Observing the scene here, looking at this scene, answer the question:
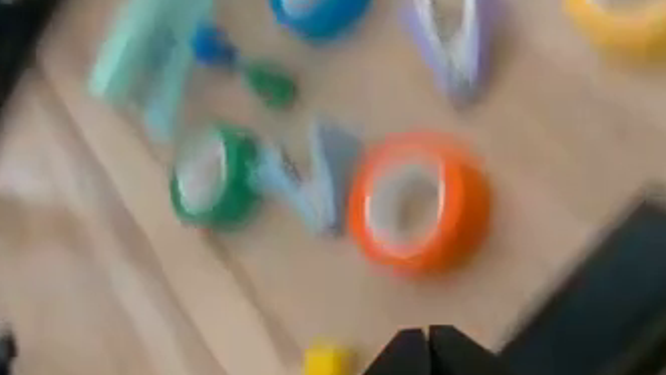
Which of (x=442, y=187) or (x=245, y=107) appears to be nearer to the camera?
(x=442, y=187)

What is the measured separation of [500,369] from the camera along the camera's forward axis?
84 millimetres

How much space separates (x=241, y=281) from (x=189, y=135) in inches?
4.88

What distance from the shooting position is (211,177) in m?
0.383

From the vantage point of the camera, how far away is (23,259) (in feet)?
1.833

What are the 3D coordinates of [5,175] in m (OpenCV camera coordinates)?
(-0.307, -0.010, 0.624)

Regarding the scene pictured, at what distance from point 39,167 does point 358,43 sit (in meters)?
0.351

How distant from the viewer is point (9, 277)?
1.867 feet

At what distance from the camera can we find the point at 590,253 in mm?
200

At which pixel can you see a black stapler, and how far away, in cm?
(628, 309), 18.7 cm

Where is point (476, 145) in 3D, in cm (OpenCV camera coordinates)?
(6.6, -1.9, 30.0)

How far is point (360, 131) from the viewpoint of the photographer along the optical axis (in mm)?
350

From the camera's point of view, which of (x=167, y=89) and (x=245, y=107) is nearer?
(x=245, y=107)

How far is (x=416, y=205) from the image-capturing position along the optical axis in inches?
11.29

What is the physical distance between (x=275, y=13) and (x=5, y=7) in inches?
14.38

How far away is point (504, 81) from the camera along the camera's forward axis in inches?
11.83

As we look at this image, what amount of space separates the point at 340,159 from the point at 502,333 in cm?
12.4

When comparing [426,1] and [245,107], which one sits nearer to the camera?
[426,1]
